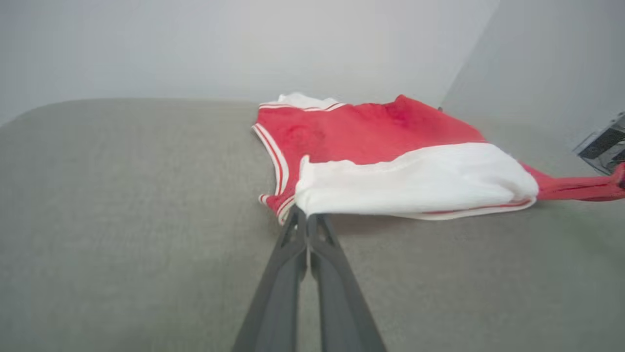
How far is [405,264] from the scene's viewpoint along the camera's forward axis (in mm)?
250

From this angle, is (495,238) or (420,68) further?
(420,68)

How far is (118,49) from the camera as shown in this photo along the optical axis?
1.480 feet

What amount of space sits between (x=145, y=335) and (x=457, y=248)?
311 mm

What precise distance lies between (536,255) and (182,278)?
396 mm

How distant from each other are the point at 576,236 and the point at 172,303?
1.645ft

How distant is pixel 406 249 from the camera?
263 mm

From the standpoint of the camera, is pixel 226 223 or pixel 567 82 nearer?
pixel 226 223

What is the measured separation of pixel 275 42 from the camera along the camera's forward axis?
0.49 m

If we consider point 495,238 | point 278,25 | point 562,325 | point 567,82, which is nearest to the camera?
point 562,325

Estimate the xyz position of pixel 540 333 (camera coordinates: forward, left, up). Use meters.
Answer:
(0.215, -0.222, -0.159)

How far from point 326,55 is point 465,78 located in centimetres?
37.5

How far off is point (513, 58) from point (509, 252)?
562 millimetres

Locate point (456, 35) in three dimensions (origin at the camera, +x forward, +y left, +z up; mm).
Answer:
(524, -325, 301)

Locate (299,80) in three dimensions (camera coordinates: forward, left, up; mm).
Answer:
(550, 29, 205)

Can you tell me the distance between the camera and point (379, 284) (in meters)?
0.23

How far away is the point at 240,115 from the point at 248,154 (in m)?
0.10

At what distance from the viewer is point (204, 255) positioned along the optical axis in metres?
0.22

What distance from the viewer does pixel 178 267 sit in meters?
0.21

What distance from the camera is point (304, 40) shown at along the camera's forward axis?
492 mm

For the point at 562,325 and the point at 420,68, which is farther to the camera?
the point at 420,68

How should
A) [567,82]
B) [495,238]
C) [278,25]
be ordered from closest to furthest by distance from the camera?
[495,238] < [278,25] < [567,82]

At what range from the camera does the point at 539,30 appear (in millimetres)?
540
